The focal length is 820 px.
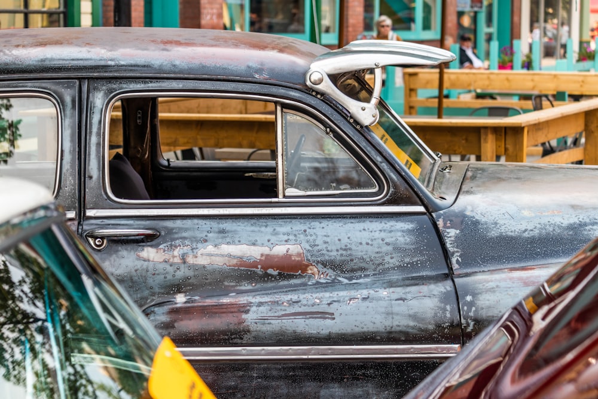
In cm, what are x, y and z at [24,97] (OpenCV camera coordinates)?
(-109, -41, 326)

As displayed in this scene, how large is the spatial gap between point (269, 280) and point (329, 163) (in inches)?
21.1

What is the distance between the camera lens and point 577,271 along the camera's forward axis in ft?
6.68

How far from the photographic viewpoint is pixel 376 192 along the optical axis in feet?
10.8

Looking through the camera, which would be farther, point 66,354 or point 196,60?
point 196,60

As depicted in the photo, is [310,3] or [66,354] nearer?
[66,354]

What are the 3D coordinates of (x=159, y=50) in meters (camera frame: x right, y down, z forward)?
(-0.57, -0.61, 3.34)

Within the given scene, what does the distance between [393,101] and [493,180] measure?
1048cm

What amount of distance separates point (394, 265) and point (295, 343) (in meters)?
0.49

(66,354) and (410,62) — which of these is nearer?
(66,354)

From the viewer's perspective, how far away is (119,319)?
1921 mm

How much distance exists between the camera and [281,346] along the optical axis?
307cm

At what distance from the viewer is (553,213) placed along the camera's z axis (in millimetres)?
3285

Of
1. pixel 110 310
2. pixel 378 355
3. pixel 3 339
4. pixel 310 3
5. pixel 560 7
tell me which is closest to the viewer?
pixel 3 339

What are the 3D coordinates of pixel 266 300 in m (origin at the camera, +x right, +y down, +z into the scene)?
(-0.12, 0.39, 3.13)

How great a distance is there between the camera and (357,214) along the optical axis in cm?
327

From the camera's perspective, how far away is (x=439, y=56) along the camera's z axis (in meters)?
3.39

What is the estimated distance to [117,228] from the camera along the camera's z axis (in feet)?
10.5

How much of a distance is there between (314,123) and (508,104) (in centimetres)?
852

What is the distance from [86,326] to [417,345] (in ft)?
5.19

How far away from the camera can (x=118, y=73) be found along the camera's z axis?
3244mm

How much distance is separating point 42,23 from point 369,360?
10341 millimetres

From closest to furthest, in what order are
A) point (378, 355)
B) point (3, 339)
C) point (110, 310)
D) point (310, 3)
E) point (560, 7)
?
point (3, 339), point (110, 310), point (378, 355), point (310, 3), point (560, 7)
